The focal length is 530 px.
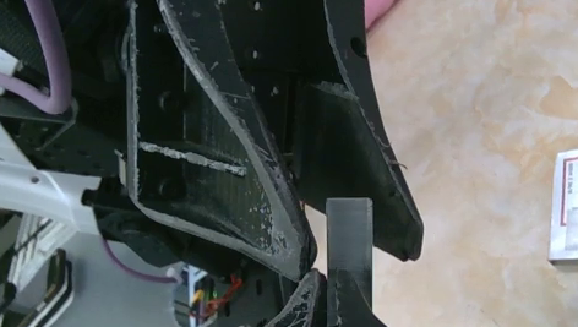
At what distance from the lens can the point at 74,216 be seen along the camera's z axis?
400mm

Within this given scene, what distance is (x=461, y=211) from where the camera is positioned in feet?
1.157

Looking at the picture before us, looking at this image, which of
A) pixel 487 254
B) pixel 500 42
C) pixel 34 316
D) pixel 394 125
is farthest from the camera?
pixel 34 316

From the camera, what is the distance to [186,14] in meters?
0.165

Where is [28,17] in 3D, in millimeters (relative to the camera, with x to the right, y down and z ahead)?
(-110, -62, 243)

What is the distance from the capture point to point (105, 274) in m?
0.693

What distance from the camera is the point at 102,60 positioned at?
27.8 centimetres

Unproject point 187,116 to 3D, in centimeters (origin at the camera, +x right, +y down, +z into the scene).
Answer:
(-3.4, -1.6, 18.9)

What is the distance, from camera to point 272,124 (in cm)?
21.0

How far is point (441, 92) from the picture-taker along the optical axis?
1.379ft

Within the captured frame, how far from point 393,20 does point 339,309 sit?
0.450 meters

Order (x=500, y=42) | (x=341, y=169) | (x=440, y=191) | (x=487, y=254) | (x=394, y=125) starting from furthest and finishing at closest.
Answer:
(x=394, y=125)
(x=500, y=42)
(x=440, y=191)
(x=487, y=254)
(x=341, y=169)

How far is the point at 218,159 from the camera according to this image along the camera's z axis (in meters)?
0.171

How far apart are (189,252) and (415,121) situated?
0.213 metres

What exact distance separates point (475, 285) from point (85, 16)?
0.848 feet

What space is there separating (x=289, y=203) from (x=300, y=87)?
0.077m

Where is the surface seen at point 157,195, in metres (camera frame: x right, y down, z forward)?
(-0.045, 0.011, 0.189)

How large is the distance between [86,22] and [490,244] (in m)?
0.256

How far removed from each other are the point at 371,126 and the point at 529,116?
0.224 m

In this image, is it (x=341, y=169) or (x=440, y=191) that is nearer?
(x=341, y=169)

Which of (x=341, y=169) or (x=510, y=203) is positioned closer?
(x=341, y=169)

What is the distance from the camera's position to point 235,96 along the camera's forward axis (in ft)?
0.520

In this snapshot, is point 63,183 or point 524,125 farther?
point 63,183
